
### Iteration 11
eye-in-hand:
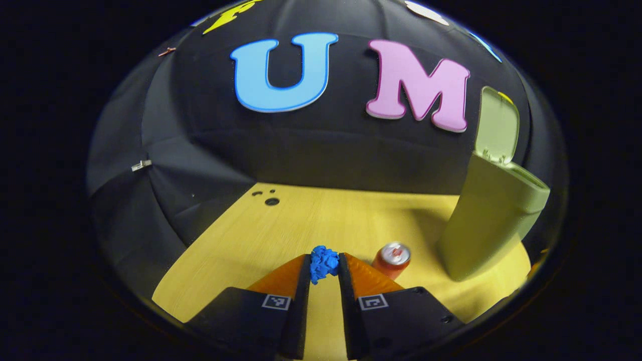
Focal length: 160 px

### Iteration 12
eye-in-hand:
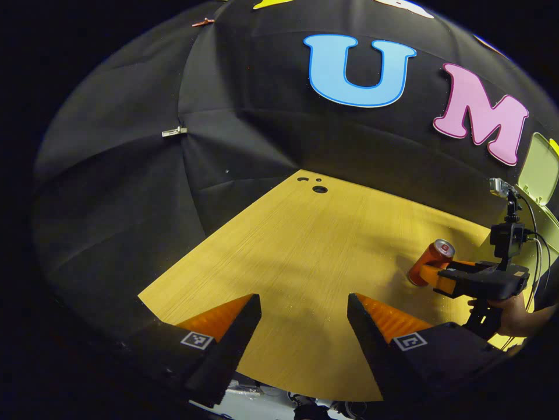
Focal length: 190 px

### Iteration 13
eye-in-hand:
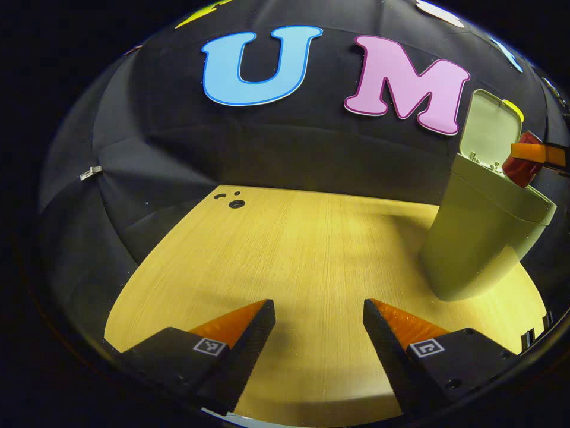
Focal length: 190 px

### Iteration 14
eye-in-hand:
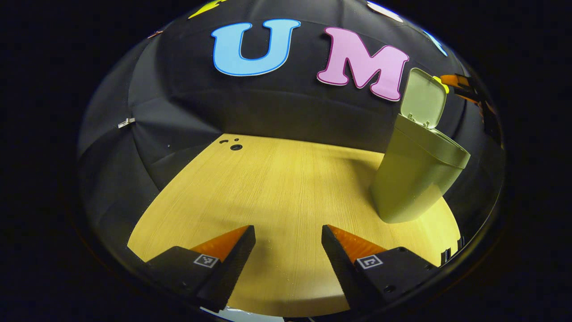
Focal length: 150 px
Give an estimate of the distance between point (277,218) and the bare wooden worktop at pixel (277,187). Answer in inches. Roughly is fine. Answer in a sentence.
As the crow flies, point (277,218) to the bare wooden worktop at pixel (277,187) is 5 inches.
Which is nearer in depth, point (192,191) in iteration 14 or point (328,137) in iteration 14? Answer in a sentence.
Of point (328,137) in iteration 14 and point (192,191) in iteration 14, the one nearer the lens is point (192,191) in iteration 14.
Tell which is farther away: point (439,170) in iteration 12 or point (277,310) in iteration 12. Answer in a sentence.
For point (439,170) in iteration 12 versus point (277,310) in iteration 12, the deeper object is point (439,170) in iteration 12.
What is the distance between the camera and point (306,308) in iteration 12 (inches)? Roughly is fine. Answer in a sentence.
The image puts point (306,308) in iteration 12 at a depth of 11 inches.
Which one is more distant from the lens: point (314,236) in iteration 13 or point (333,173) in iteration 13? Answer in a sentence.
Looking at point (314,236) in iteration 13 and point (333,173) in iteration 13, the one further back is point (333,173) in iteration 13.
